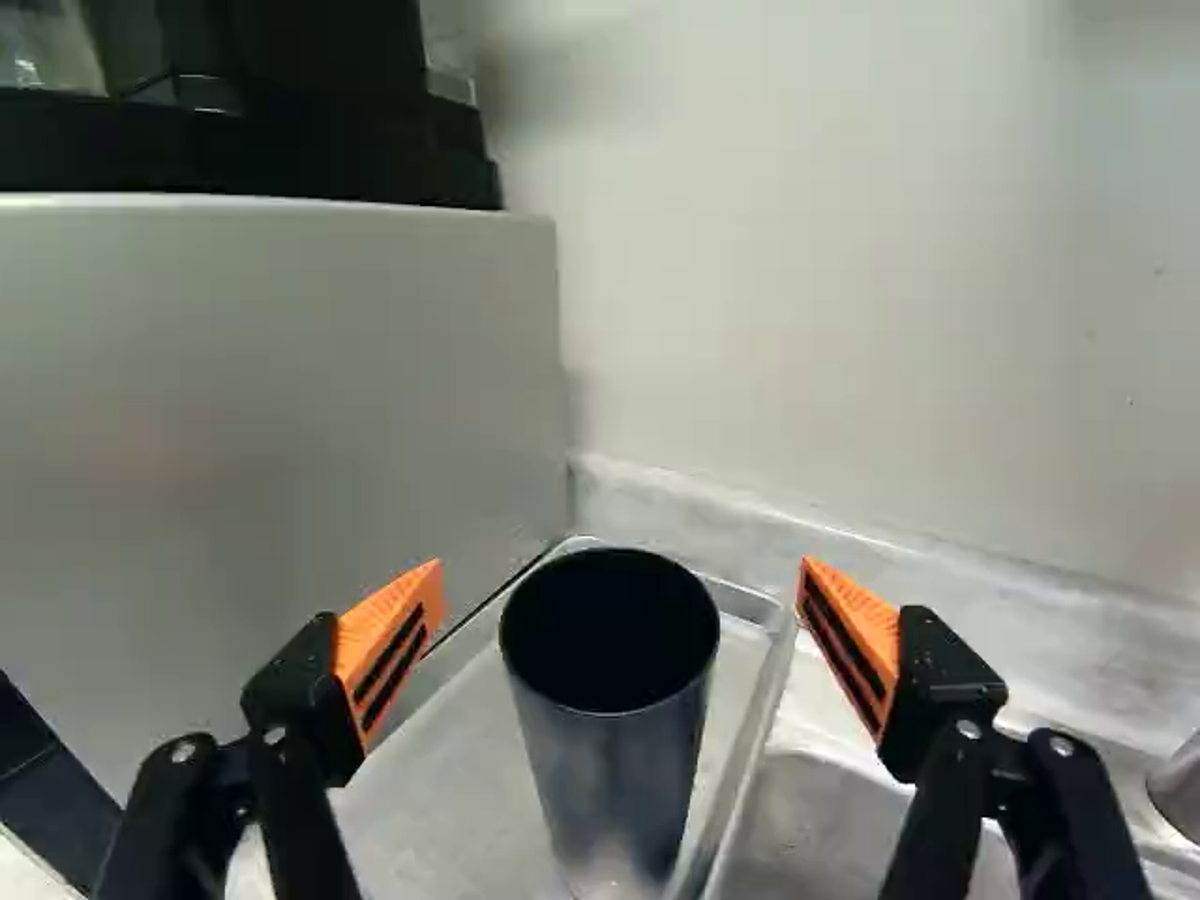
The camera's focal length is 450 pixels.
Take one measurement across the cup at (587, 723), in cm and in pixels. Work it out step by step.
True size ≈ 6.7 cm
Endpoints: (522, 723), (702, 723)
Size in pixels = 702 − 522 = 180 px
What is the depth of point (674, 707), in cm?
15.0
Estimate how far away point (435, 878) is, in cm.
24.0
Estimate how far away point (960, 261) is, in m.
0.292
